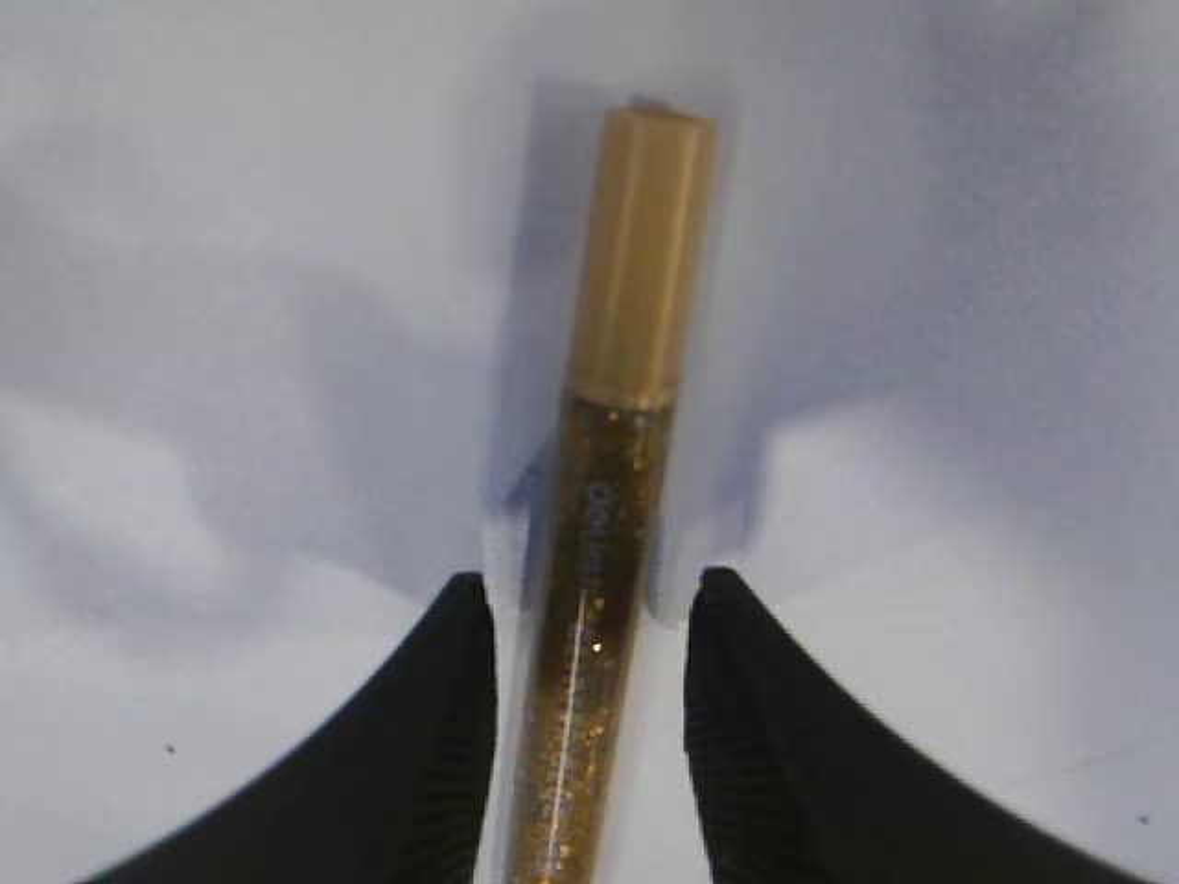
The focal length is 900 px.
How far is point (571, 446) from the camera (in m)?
0.114
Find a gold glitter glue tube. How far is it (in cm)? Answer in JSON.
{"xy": [656, 151], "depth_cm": 9.9}
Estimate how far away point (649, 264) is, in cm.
10.3
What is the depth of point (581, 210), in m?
0.109
